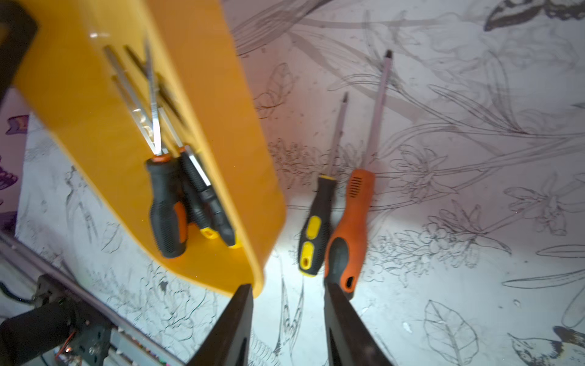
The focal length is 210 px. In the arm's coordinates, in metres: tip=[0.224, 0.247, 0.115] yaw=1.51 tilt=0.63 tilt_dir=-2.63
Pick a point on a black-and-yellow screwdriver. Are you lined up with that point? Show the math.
Black-and-yellow screwdriver: at (316, 227)
Spot straight below the gripper: (325, 250)
Gap right in the image ≈ -0.008 m
Gap up in the image ≈ 0.017 m
Image right, in the arm's axes = (cos(yaw), sin(yaw)) = (cos(1.51), sin(1.51)) = (0.061, 0.998)
Image up, in the arm's axes = (-sin(yaw), cos(yaw)) = (-0.998, 0.061)
Move = gap right × image right + gap up × image up = -0.008 × (0.061, 0.998) + 0.017 × (-0.998, 0.061) = (-0.017, -0.007) m
Target = tip + move = (0.224, 0.247) + (-0.017, -0.007) = (0.207, 0.240) m
Length of the move = √((-0.017)² + (-0.007)²) = 0.018 m
Lined up (within 0.02 m)? 0.018 < 0.02, so yes
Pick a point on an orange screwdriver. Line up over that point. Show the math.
Orange screwdriver: at (352, 218)
Spot straight below the gripper: (325, 250)
Gap right in the image ≈ 0.022 m
Gap up in the image ≈ 0.025 m
Image right, in the arm's axes = (cos(yaw), sin(yaw)) = (cos(1.51), sin(1.51)) = (0.061, 0.998)
Image up, in the arm's axes = (-sin(yaw), cos(yaw)) = (-0.998, 0.061)
Move = gap right × image right + gap up × image up = 0.022 × (0.061, 0.998) + 0.025 × (-0.998, 0.061) = (-0.024, 0.023) m
Target = tip + move = (0.224, 0.247) + (-0.024, 0.023) = (0.200, 0.270) m
Length of the move = √((-0.024)² + 0.023²) = 0.033 m
Lined up to begin with (within 0.02 m)? 0.033 ≥ 0.02, so no
